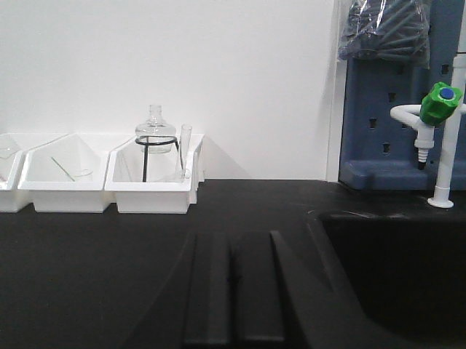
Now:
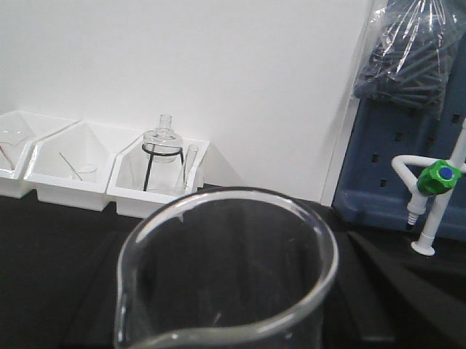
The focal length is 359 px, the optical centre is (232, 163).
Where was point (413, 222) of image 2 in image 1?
[424, 159]
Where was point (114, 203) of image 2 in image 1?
[115, 203]
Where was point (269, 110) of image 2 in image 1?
[259, 93]
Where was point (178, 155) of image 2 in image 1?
[173, 144]
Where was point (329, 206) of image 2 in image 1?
[336, 181]
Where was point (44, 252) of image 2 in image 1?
[44, 251]
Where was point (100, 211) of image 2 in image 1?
[101, 213]
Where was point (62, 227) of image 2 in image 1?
[62, 229]
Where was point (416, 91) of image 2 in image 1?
[399, 43]
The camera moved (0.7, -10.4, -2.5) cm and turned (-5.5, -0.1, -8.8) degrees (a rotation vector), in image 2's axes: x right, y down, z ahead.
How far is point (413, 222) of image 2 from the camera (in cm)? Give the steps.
Match in image 1: (424, 159)
Lens distortion: small
Corrected for the turn = (424, 159) rotated by (5.5, 0.1, 8.8) degrees = (426, 154)
Disparity in y = 154 - 222 = -68 px
Pixels from centre = 154 - 163 = -9 px
Depth = (focal length * move down - pixels from centre * move ahead) / disparity = (359 * (-10.4) - (-9) * (-2.5)) / (-68) = (-3733.6 - 22.5) / (-68) = -3756.1 / (-68) = 55.2 cm
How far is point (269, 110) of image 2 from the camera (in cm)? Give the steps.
Match in image 1: (259, 93)
Lens distortion: small
Corrected for the turn = (259, 93) rotated by (5.5, 0.1, 8.8) degrees = (274, 62)
Disparity in y = 62 - 110 = -48 px
Pixels from centre = 62 - 163 = -101 px
Depth = (focal length * move down - pixels from centre * move ahead) / disparity = (359 * (-10.4) - (-101) * (-2.5)) / (-48) = (-3733.6 - 252.5) / (-48) = -3986.1 / (-48) = 83.0 cm
